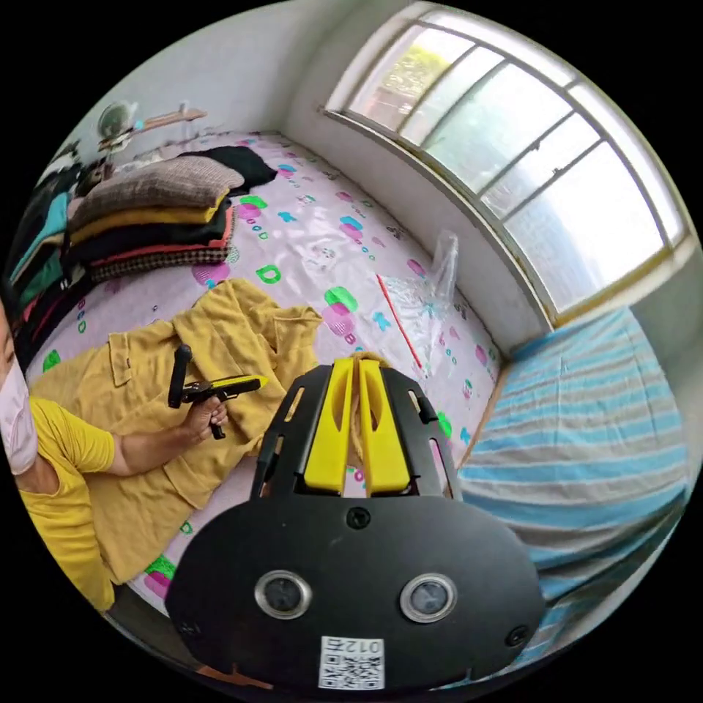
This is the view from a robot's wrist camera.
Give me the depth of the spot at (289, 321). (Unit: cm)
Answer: 62.6
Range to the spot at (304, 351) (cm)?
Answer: 61.8
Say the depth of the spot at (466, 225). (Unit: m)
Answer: 1.076
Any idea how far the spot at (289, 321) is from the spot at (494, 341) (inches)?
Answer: 61.5
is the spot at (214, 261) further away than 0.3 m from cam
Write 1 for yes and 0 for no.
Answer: 1
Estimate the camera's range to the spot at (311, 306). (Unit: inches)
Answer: 29.5
